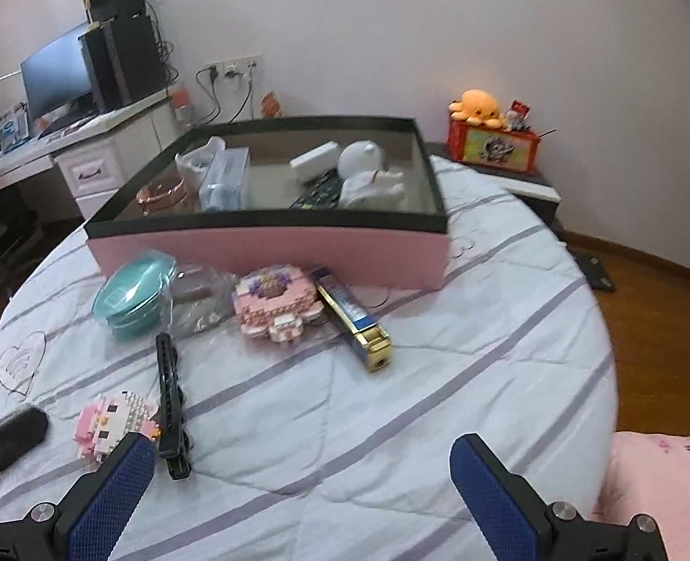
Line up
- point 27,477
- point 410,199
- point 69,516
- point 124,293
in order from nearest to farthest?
point 69,516 → point 27,477 → point 124,293 → point 410,199

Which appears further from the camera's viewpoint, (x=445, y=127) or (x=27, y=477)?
(x=445, y=127)

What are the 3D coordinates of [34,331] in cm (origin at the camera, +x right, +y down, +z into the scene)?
(-26.5, 3.2, 21.6)

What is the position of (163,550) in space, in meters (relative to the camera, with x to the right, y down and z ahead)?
(-0.080, 0.121, 0.110)

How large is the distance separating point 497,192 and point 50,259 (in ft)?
1.66

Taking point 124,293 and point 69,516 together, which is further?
point 124,293

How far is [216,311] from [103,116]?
1.23 meters

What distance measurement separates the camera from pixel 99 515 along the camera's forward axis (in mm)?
55

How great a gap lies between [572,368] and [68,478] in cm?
31.4

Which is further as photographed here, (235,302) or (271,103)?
(271,103)

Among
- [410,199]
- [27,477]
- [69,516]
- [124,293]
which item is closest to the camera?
[69,516]

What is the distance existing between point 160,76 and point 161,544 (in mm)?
1582

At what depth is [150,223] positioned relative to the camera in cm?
22.9

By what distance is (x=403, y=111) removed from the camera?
1320mm

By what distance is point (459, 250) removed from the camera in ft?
0.92

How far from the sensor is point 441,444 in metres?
0.16

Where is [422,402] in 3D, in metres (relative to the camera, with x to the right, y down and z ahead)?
(0.042, 0.063, 0.176)

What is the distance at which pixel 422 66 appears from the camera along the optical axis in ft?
3.89

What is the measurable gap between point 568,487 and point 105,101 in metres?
1.53

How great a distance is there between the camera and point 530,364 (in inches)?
7.59

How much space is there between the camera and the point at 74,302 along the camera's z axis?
241mm

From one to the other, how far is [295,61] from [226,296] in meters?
1.34

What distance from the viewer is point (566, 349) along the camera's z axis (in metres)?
0.20
